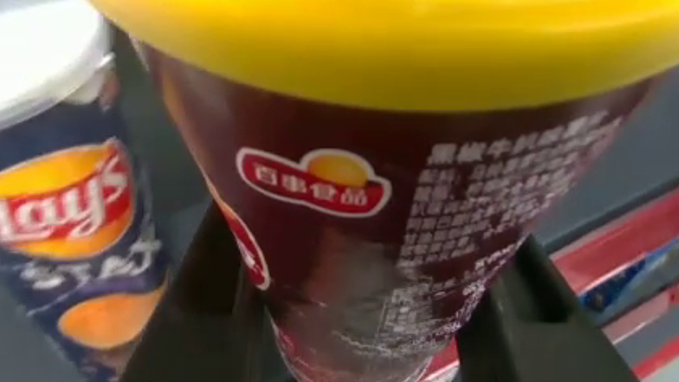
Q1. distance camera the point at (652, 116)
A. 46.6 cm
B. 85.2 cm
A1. A

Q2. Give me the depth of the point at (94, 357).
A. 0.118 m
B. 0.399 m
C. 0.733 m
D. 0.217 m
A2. D

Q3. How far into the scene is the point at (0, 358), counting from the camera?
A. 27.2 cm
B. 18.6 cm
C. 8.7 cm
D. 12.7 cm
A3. A

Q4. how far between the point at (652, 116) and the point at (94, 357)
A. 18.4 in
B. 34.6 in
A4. A

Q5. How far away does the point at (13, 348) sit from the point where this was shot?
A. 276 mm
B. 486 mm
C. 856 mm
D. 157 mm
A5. A

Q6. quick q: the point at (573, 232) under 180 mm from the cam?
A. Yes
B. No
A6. B

